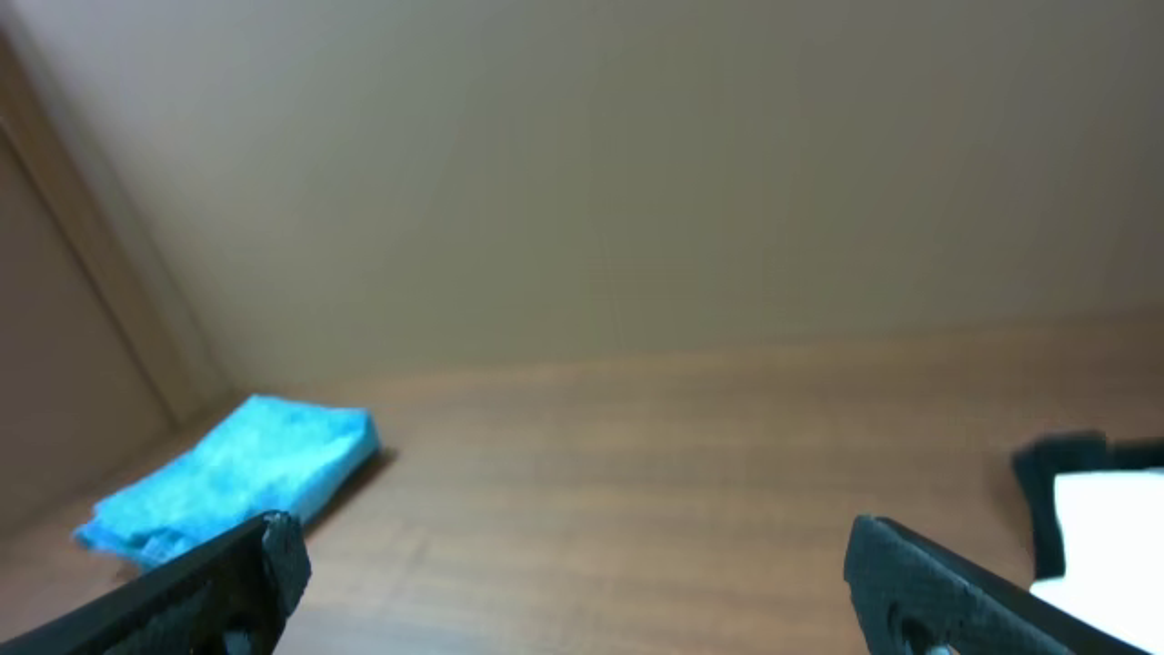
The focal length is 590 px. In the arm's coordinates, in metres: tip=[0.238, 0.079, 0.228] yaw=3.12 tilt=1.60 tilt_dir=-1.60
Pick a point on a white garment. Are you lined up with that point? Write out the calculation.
White garment: at (1110, 503)
Spot straight below the gripper: below the image
Offset right in the image ≈ 0.224 m
Offset up in the image ≈ 0.168 m
Image right, in the arm's axes = (cos(yaw), sin(yaw)) = (cos(3.12), sin(3.12)) = (-1.000, 0.022)
Image up, in the arm's axes = (-sin(yaw), cos(yaw)) = (-0.022, -1.000)
Move = offset right × image right + offset up × image up = 0.224 × (-1.000, 0.022) + 0.168 × (-0.022, -1.000) = (-0.228, -0.163) m
Target = tip + move = (0.238, 0.079) + (-0.228, -0.163) = (0.010, -0.084) m
Length of the move = √((-0.228)² + (-0.163)²) = 0.280 m
Lined up (within 0.02 m)? 0.280 ≥ 0.02, so no
